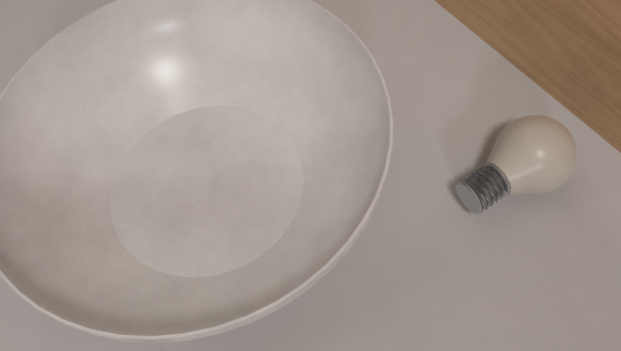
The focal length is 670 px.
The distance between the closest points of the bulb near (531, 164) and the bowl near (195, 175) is 3.6 cm.
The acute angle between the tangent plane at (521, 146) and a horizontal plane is 33°.
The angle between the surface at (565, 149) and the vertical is 49°.
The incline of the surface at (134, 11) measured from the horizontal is 72°.
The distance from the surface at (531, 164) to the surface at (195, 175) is 15.7 cm.
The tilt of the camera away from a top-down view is 31°.
